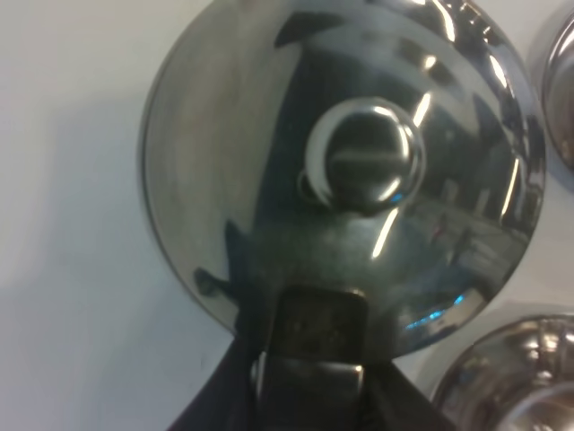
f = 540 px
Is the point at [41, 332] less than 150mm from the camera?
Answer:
no
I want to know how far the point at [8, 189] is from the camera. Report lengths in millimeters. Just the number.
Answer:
246
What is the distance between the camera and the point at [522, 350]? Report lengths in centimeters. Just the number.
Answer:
20.4
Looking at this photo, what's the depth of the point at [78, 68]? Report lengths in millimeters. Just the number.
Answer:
245
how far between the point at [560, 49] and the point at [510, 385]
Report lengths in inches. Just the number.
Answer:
5.1
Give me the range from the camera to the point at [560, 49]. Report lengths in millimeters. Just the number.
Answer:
212
